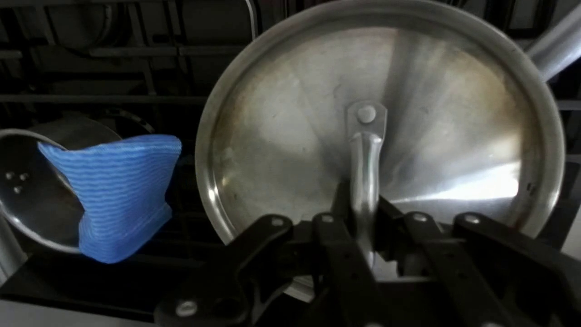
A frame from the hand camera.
In the real scene, the lid at x=313, y=136 and point x=41, y=239 are separated by 37.8 centimetres, point to point.
In the real scene, point x=250, y=83 and point x=222, y=161 are separated by 5.3 centimetres, point to point.
In the real scene, point x=117, y=243 and point x=116, y=135 are separated by 12.2 centimetres, point to point.
